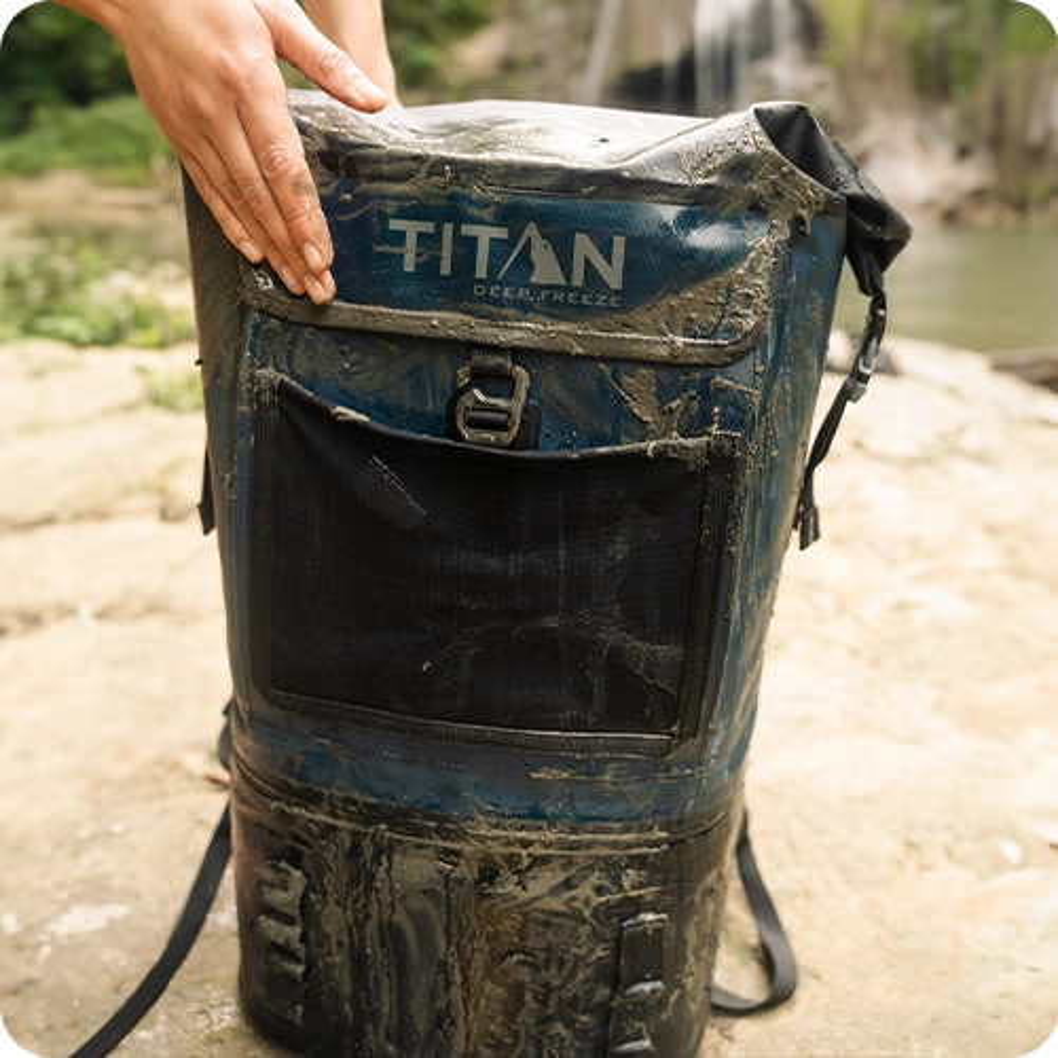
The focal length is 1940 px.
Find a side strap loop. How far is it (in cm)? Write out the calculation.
Location: (841, 403)
Edge pixels: (800, 549), (870, 248)
Size in the image = √((870 - 800)² + (549 - 248)²) = 309 px
Real size ≈ 16.7 cm
Depth = focal length × real size / size in the image = 1940 × 16.7 / 309 = 104.8 cm
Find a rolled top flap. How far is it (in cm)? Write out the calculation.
Location: (553, 227)
Edge pixels: (248, 265), (841, 248)
Size in the image = √((841 - 248)² + (265 - 248)²) = 593 px
Real size ≈ 29.2 cm
Depth = focal length × real size / size in the image = 1940 × 29.2 / 593 = 95.5 cm
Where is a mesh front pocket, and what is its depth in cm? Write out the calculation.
Location: (483, 576)
Edge pixels: (250, 546), (724, 606)
Size in the image = √((724 - 250)² + (606 - 546)²) = 478 px
Real size ≈ 24.4 cm
Depth = focal length × real size / size in the image = 1940 × 24.4 / 478 = 99.0 cm
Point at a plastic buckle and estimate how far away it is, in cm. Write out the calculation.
Location: (868, 352)
Edge pixels: (853, 403), (881, 299)
Size in the image = √((881 - 853)² + (403 - 299)²) = 108 px
Real size ≈ 5.8 cm
Depth = focal length × real size / size in the image = 1940 × 5.8 / 108 = 104.2 cm
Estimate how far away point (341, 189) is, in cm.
97.1
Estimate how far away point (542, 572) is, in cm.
98.0
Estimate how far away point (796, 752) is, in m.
1.55
